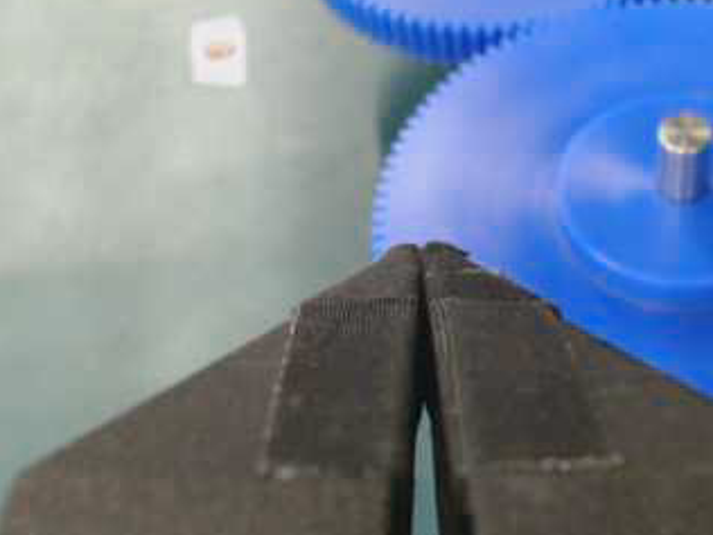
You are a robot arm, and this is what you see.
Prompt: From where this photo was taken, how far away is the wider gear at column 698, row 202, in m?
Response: 0.344 m

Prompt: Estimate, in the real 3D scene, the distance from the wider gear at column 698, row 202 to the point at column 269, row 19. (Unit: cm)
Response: 19.6 cm

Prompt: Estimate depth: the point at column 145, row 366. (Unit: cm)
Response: 41.2 cm

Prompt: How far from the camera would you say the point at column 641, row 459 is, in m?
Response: 0.096 m

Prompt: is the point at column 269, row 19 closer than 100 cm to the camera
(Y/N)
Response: Y

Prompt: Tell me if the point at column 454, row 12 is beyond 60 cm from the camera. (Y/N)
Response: N

